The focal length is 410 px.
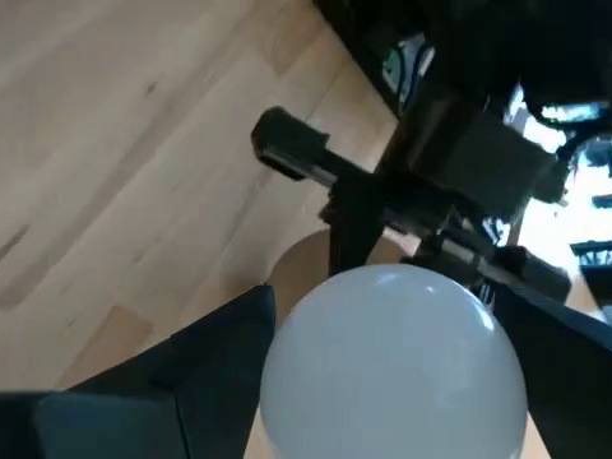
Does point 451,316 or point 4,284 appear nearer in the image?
point 451,316

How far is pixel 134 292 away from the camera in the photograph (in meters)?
0.300

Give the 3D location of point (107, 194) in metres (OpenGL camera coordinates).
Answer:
(-0.134, 0.024, -0.297)

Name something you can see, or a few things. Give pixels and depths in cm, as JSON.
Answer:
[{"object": "white lightbulb", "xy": [393, 364], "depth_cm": 8.4}]

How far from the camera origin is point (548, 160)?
5.69 inches

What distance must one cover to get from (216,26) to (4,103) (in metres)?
0.178

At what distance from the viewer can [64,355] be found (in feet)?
0.884

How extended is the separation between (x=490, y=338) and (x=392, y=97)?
46.8cm

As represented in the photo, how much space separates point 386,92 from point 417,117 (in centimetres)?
32.9

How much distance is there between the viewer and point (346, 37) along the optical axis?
1.546 feet

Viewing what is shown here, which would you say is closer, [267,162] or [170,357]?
[170,357]

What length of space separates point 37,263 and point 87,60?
141 mm

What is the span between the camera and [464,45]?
204mm

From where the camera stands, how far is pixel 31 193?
270 millimetres

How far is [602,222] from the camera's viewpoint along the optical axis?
260.7 cm

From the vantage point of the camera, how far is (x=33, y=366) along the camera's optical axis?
0.259 meters

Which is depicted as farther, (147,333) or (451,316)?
(147,333)

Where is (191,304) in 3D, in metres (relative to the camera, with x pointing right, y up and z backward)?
(-0.086, -0.057, -0.325)
